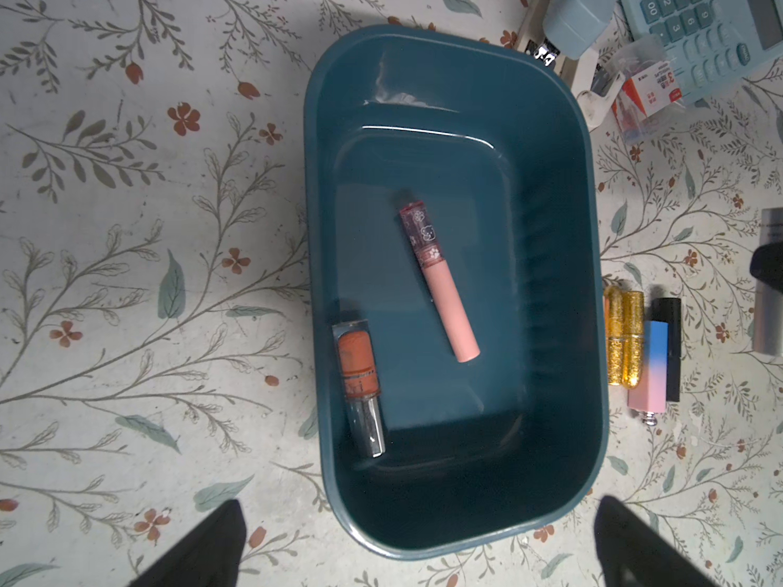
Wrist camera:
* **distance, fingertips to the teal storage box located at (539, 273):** 19.4 cm
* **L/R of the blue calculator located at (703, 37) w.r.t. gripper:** right
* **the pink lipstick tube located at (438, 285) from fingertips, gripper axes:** right 1.4 cm / up 0.1 cm / forward 15.0 cm
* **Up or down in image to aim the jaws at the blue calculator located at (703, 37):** up
